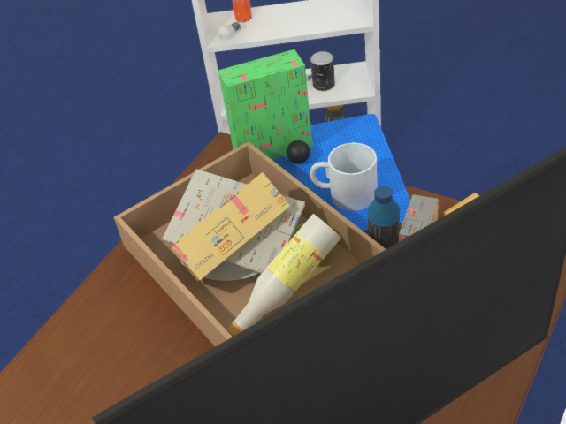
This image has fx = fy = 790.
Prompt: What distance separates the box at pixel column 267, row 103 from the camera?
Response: 1.49 m

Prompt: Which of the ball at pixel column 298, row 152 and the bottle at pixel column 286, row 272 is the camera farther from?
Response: The ball

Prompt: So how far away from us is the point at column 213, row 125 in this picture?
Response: 2.96 m

